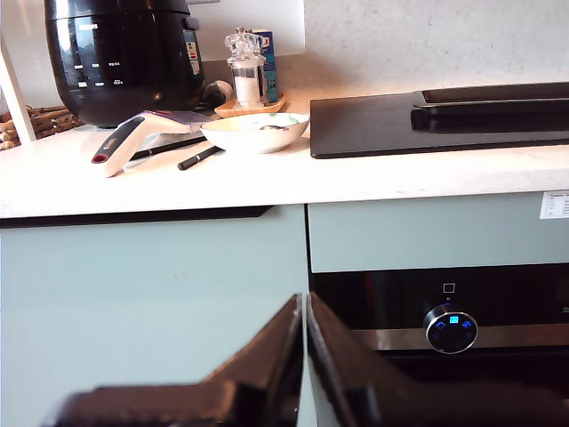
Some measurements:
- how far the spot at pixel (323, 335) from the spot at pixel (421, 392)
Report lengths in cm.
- 4.5 centimeters
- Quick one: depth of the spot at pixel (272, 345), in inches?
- 3.7 inches
